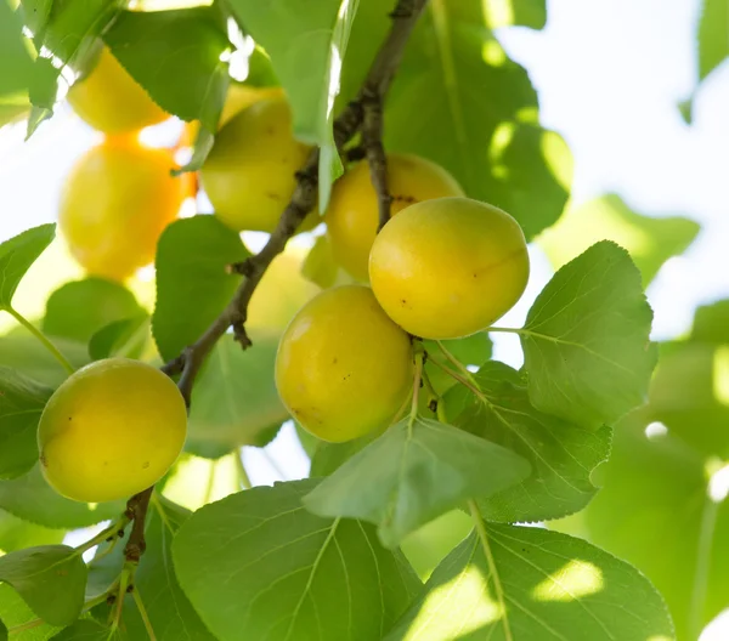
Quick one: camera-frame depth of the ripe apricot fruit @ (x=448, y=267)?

37.8cm

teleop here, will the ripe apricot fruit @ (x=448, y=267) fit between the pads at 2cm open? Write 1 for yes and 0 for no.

0

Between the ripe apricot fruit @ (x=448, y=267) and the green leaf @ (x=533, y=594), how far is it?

9.5cm

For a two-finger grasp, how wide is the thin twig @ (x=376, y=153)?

0.6cm

